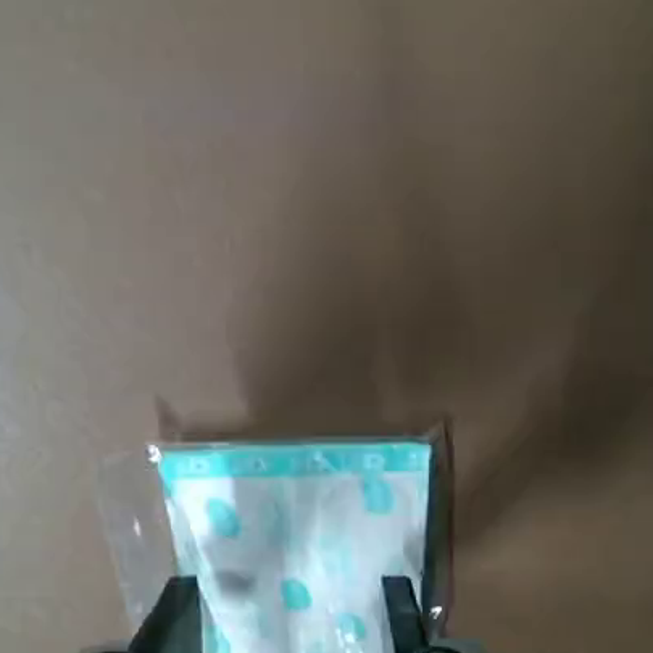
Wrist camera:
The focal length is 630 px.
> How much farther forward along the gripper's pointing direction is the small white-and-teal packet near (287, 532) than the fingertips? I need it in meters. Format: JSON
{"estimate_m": 0.006}
